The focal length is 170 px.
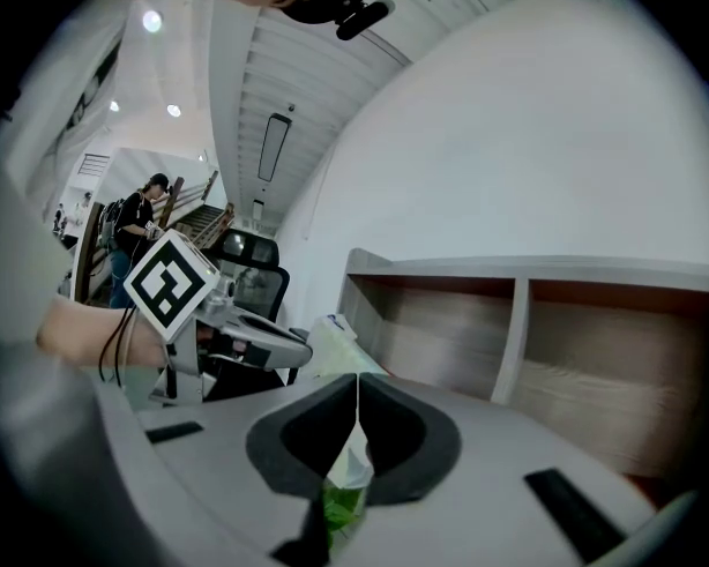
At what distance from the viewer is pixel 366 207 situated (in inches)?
25.50

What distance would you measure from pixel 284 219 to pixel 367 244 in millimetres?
3213

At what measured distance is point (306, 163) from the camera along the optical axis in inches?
81.73

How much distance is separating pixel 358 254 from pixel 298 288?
90.3 cm

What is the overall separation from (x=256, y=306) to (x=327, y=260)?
1.516ft

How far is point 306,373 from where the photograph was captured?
19.8 centimetres

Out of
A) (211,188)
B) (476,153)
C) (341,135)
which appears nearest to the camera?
(476,153)

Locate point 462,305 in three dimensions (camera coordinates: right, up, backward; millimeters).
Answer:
(192, -38, -281)

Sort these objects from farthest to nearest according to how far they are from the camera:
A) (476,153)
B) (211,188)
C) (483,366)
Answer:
(211,188), (476,153), (483,366)

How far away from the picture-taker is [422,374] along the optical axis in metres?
0.309

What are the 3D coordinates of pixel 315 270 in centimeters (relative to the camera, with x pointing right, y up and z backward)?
(-21.4, 7.1, -95.7)

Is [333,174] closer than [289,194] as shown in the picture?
Yes

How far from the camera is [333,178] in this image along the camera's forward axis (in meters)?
1.168

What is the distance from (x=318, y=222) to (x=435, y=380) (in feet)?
3.738

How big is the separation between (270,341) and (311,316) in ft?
2.380

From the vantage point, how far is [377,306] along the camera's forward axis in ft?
1.378

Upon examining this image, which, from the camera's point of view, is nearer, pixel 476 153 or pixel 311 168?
pixel 476 153

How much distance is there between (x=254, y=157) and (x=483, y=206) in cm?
295.8

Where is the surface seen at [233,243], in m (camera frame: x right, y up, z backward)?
(-0.649, 0.220, -0.827)

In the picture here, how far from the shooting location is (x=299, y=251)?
1.429 meters

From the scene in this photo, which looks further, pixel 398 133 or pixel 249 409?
pixel 398 133

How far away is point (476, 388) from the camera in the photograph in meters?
0.220

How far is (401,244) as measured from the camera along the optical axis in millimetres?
444
